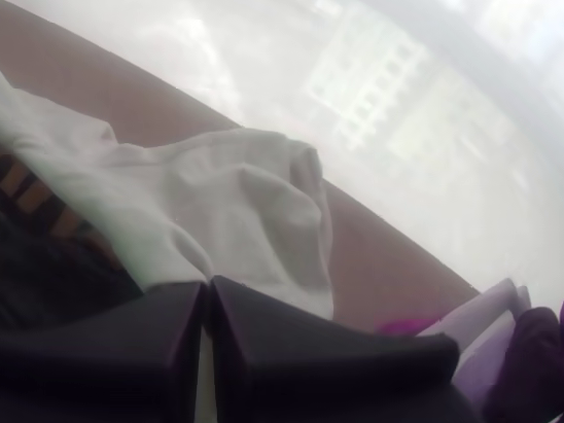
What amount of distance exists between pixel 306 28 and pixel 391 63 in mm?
111

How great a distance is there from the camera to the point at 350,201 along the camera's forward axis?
13.69 inches

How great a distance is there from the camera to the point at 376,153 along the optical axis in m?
0.46

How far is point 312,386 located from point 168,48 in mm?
482

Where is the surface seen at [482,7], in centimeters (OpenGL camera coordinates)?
(25.4, 23.0, -32.1)

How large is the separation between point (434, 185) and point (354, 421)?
476 mm

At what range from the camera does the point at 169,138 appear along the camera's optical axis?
0.29m

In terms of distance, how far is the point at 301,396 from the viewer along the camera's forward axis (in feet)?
0.13

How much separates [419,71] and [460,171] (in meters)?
0.15

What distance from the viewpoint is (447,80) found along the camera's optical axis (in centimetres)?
38.1

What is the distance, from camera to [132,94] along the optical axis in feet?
0.98

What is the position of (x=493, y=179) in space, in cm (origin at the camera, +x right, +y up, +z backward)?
(30.4, 3.9, -43.6)

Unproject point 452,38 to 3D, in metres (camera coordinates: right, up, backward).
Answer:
(0.213, 0.196, -0.350)

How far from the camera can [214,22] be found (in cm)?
40.3

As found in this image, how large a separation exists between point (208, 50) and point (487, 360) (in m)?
0.45

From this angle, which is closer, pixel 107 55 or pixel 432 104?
pixel 107 55

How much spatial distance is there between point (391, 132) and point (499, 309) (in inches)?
10.80

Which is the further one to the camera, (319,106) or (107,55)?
(319,106)

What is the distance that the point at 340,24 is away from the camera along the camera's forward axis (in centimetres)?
37.3

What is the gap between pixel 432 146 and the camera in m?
0.43

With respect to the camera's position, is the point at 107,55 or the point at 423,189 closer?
the point at 107,55
